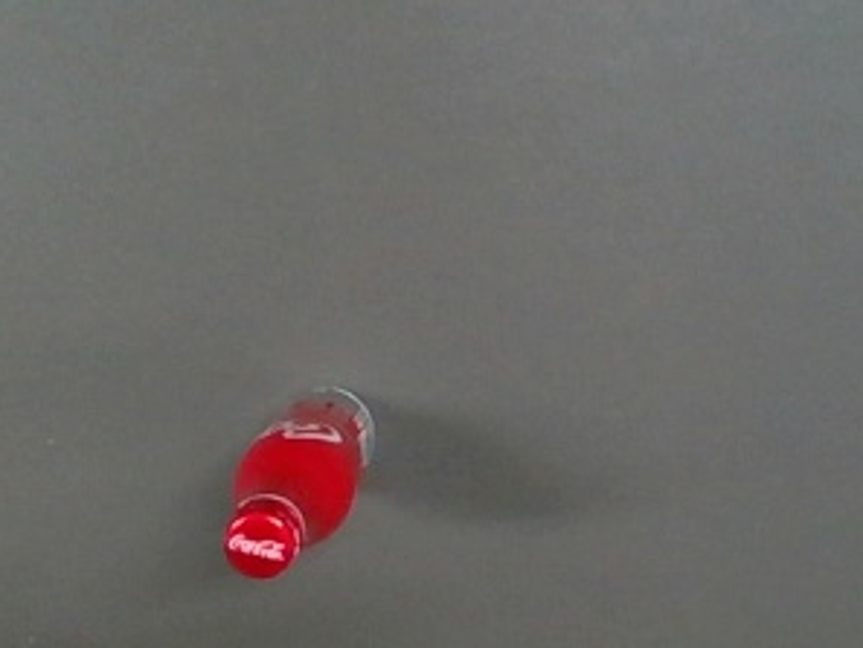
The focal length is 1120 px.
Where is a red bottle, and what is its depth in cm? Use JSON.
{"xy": [297, 475], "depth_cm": 48.6}
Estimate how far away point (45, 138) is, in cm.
57.7
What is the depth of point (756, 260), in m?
0.60
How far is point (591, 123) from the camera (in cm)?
58.1
